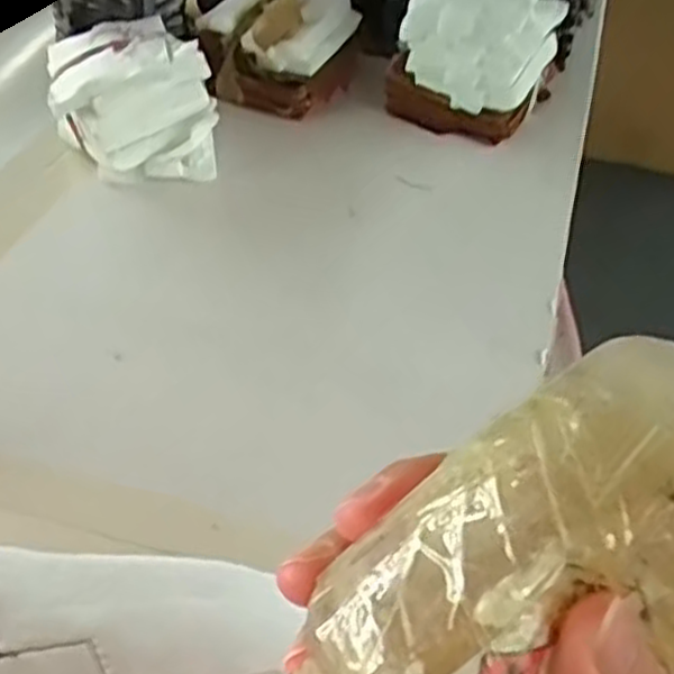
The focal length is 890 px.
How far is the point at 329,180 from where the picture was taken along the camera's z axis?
82.5 centimetres

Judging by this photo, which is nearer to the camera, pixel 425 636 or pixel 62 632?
pixel 425 636

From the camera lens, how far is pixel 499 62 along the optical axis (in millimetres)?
819

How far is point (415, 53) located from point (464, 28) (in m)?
0.055

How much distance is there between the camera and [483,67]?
82.3cm

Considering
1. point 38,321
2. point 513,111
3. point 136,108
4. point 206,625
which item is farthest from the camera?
point 513,111

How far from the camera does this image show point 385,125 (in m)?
0.885

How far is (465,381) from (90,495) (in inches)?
10.46

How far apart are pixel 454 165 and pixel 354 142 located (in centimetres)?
11.0

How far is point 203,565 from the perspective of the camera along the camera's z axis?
29.0cm

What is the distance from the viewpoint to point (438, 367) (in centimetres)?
63.7

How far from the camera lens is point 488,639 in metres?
0.156

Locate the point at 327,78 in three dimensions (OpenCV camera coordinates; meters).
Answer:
(-0.009, -0.257, 0.887)

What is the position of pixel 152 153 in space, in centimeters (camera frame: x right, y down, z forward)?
(-16.1, -16.0, 77.8)

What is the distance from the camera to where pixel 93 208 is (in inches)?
29.47

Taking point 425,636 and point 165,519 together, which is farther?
point 165,519

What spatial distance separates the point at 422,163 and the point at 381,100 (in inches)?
3.99

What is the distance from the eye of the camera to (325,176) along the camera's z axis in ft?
2.717

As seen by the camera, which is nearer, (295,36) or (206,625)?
(206,625)

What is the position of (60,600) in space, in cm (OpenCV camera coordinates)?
(-7.3, 7.0, 23.7)

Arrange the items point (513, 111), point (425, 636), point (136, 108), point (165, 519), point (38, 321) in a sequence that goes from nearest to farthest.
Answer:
point (425, 636), point (165, 519), point (38, 321), point (136, 108), point (513, 111)

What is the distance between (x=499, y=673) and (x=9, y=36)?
996 millimetres

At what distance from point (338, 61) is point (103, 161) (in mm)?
264
